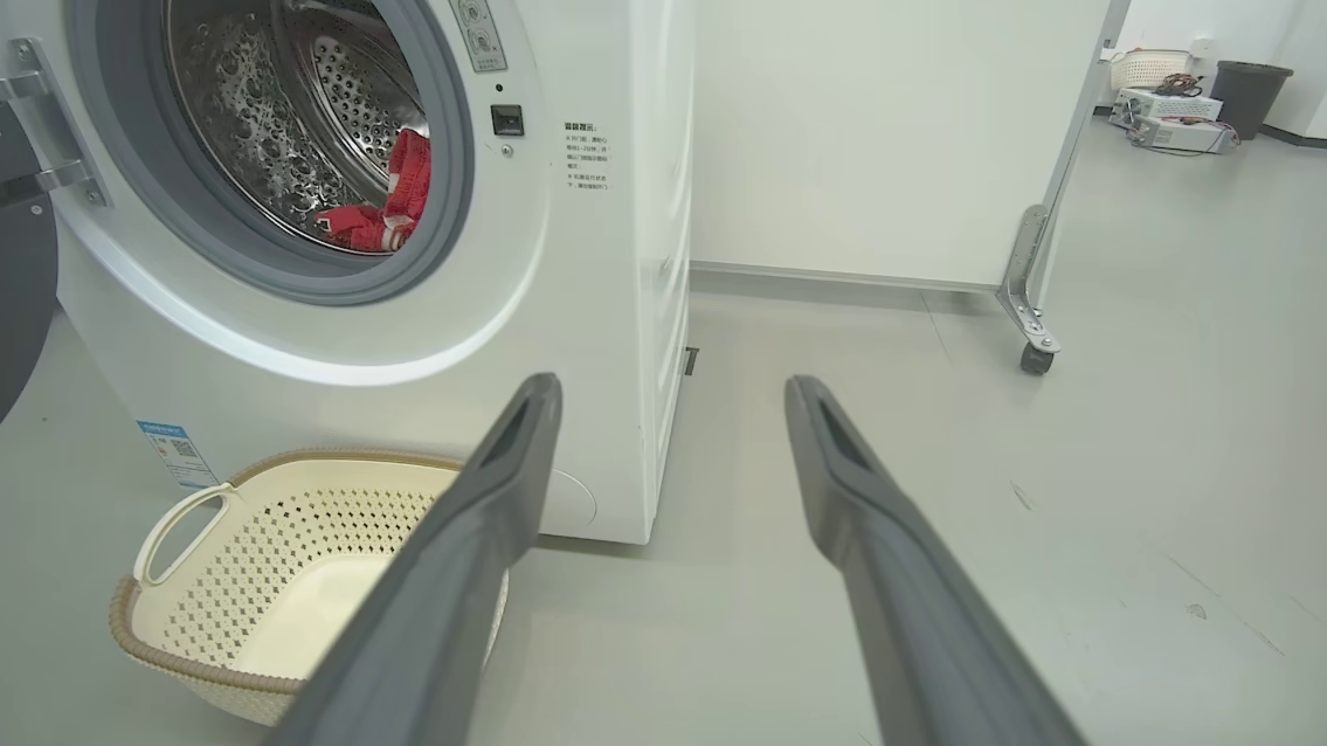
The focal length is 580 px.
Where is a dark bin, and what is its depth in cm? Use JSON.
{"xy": [1248, 94], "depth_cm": 196.3}
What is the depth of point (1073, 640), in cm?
52.8
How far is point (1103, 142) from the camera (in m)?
2.052
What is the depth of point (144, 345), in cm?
52.2
